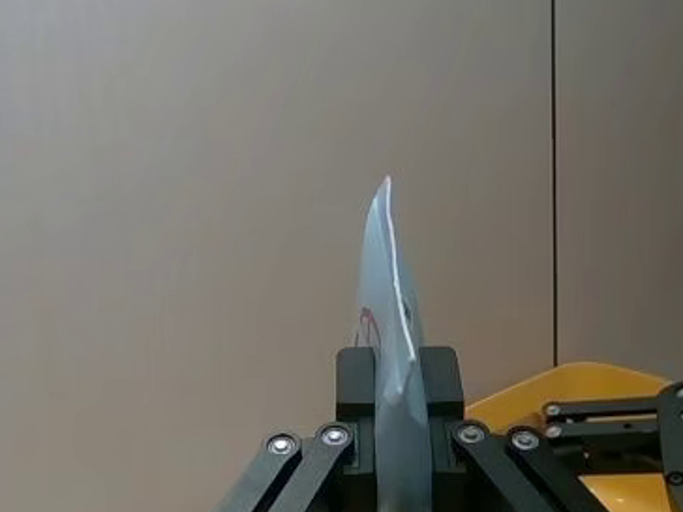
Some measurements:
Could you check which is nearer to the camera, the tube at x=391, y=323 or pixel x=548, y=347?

tube at x=391, y=323

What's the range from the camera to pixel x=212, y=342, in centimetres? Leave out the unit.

44.7

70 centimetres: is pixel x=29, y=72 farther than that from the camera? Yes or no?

no

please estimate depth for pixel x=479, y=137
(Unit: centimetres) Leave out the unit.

54.8

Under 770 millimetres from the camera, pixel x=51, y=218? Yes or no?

yes

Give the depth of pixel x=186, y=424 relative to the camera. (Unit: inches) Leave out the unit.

17.6

